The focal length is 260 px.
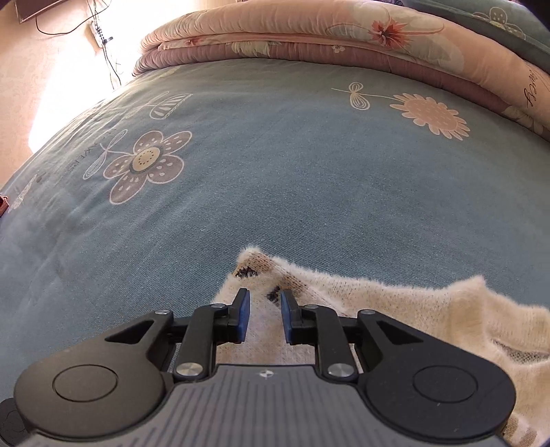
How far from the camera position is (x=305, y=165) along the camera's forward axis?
0.913 ft

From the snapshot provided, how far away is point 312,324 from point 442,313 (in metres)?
0.13

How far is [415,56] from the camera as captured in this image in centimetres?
36.3

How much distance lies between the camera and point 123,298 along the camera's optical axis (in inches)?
8.42

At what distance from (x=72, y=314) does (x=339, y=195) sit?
1.019ft

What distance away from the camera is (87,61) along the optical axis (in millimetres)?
927

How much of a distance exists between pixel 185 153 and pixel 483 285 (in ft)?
1.25

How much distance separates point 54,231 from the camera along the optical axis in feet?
0.98

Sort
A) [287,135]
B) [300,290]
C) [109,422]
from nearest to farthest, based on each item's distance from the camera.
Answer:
[109,422]
[300,290]
[287,135]

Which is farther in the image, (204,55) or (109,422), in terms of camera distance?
(204,55)

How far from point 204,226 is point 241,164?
0.311 feet

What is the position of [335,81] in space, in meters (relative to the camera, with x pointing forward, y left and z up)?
(0.431, -0.137, 0.310)

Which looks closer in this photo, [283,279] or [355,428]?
[355,428]

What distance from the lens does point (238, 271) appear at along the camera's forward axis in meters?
0.17

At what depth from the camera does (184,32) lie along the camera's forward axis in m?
0.62

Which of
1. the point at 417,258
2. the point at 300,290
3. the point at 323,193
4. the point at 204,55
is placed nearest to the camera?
the point at 300,290

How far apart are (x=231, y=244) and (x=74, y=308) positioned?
192 mm

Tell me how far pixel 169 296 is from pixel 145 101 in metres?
0.54

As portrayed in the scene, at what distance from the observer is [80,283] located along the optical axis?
234 millimetres

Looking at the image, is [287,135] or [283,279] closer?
[283,279]

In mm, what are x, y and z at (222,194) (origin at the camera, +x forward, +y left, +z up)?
(271, 47, 45)

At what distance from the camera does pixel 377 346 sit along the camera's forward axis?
0.07 metres

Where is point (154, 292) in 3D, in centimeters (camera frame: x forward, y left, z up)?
(21.3, 10.1, -5.0)
